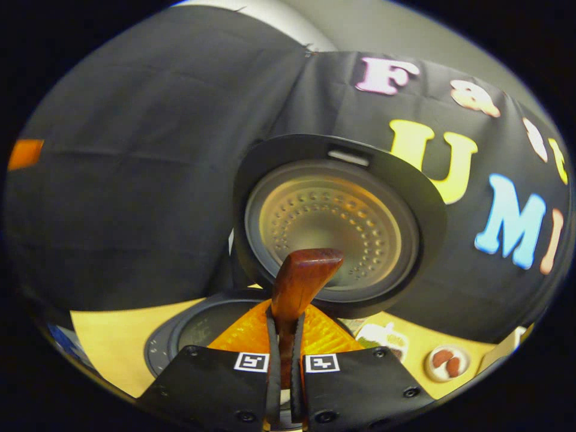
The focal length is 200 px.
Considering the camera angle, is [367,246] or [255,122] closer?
[367,246]

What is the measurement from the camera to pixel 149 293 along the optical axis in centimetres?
59.3

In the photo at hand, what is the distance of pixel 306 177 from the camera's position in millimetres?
175

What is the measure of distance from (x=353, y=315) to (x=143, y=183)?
779 millimetres

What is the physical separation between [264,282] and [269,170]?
17.0 cm

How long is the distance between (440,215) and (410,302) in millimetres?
669

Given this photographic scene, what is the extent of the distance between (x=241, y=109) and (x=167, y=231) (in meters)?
0.773

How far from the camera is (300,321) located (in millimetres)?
98

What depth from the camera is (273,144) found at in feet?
0.530

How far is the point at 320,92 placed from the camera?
30.67 inches

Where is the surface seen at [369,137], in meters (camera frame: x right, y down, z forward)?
(0.323, -0.355, 0.668)

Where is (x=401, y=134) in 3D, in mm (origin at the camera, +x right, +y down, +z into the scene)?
(433, -356, 590)

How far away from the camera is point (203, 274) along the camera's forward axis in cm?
81.6

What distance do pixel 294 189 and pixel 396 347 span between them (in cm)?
53.5

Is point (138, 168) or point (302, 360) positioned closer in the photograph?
point (302, 360)

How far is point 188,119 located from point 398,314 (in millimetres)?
1272

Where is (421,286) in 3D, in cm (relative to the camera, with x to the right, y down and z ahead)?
(49.4, 29.2, 54.5)

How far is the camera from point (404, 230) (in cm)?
15.4

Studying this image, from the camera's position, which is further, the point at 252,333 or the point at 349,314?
the point at 349,314

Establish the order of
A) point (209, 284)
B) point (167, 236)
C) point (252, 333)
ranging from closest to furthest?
1. point (252, 333)
2. point (167, 236)
3. point (209, 284)

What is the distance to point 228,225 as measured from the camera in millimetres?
923

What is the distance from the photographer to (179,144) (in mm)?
666

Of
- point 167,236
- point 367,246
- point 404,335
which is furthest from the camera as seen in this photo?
point 167,236
